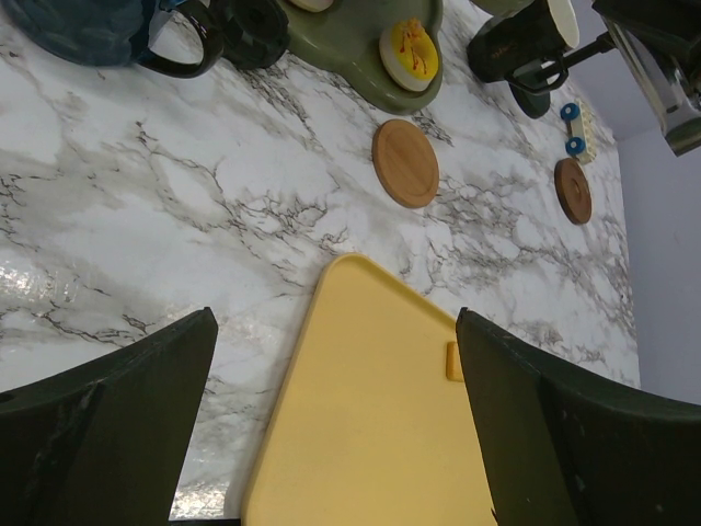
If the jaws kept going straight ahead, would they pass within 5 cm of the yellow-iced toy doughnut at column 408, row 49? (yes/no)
No.
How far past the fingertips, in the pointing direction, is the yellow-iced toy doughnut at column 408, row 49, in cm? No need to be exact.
34 cm.
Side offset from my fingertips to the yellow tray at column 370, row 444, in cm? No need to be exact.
2 cm right.
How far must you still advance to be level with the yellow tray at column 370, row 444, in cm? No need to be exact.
3 cm.
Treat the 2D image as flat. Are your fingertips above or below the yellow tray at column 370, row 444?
Above.
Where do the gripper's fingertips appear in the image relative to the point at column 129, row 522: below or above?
Above.
